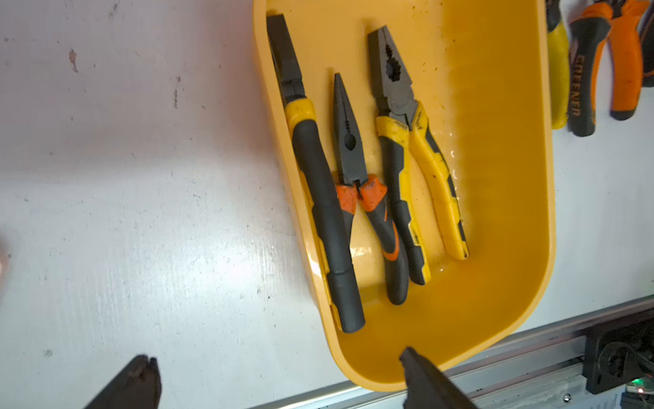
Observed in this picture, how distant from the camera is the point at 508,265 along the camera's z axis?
25.2cm

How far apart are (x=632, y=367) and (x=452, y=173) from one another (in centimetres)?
31.7

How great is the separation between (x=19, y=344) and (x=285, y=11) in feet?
0.81

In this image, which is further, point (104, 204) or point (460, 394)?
point (104, 204)

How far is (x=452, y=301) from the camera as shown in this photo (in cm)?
25.7

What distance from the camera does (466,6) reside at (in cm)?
22.6

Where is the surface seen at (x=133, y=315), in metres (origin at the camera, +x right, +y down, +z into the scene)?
(-0.125, 0.068, 0.192)

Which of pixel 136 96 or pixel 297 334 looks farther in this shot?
pixel 297 334

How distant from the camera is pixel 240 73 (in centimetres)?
19.2

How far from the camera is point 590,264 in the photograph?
1.190 ft

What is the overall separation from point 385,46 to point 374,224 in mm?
110

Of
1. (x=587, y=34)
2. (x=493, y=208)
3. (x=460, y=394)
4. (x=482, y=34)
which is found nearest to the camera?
(x=460, y=394)

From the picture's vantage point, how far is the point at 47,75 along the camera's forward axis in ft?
0.49

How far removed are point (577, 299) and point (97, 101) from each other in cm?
44.7

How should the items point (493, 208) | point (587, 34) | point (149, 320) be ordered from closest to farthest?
point (149, 320)
point (493, 208)
point (587, 34)

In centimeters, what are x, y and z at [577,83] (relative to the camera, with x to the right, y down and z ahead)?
(19.9, -9.3, 29.4)

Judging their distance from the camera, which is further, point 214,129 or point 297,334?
point 297,334

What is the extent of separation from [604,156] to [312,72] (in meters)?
0.29

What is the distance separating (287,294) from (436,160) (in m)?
0.14

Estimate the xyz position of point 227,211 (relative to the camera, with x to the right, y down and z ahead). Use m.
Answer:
(-0.067, 0.004, 0.205)

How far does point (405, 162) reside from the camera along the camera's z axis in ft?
0.76

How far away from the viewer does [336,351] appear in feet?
0.59

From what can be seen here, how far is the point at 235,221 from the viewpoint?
8.20 inches
